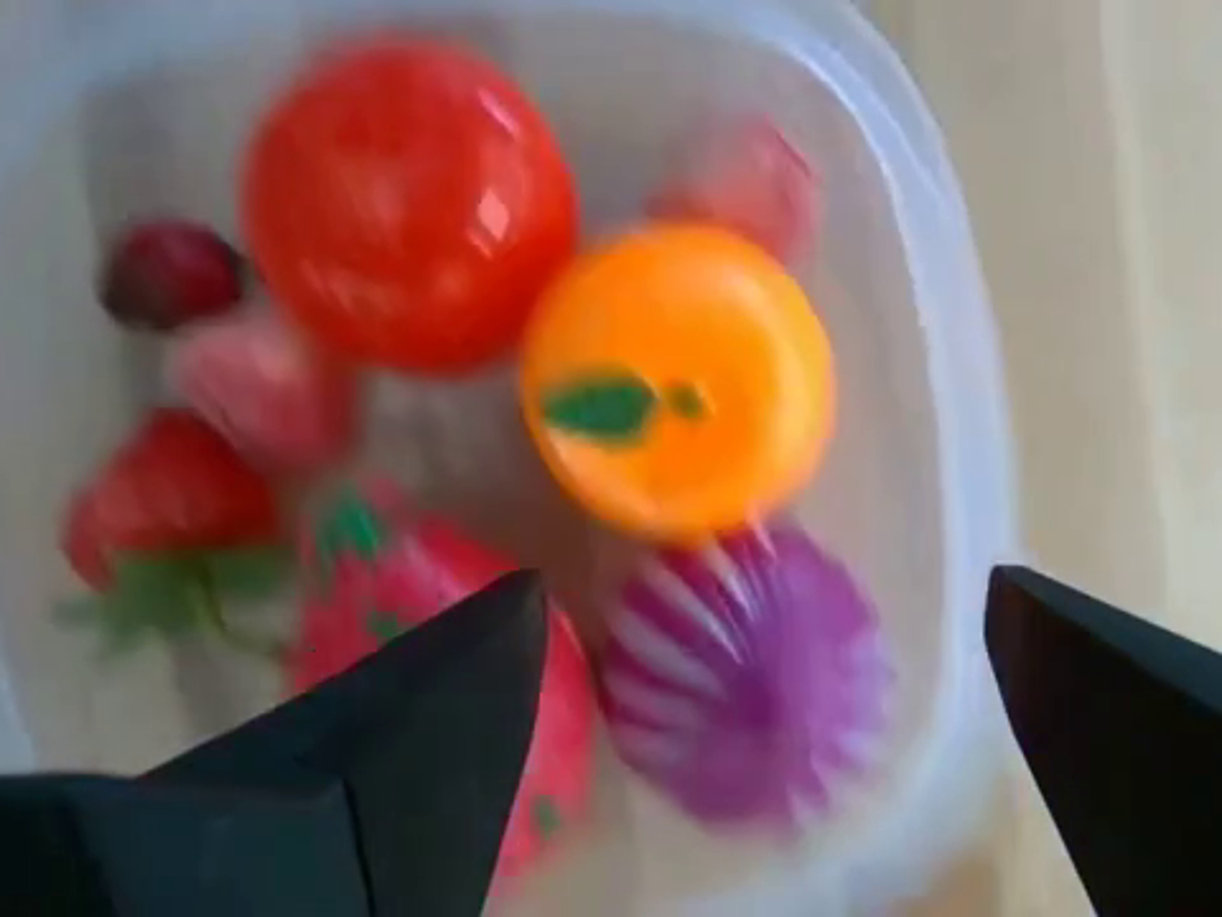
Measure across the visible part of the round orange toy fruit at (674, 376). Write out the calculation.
True span ≈ 4.9 cm
Edge pixels: (611, 242), (743, 521)
Span in the image = √((743 - 611)² + (521 - 242)²) = 309 px
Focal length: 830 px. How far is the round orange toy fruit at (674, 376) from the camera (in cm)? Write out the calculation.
Depth = focal length × true span / span in the image = 830 × 4.9 / 309 = 13.2 cm
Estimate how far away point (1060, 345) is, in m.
0.183
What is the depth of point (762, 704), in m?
0.146
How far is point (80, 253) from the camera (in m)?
0.153
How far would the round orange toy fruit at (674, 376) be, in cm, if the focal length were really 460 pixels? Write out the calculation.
Depth = focal length × true span / span in the image = 460 × 4.9 / 309 = 7.3 cm
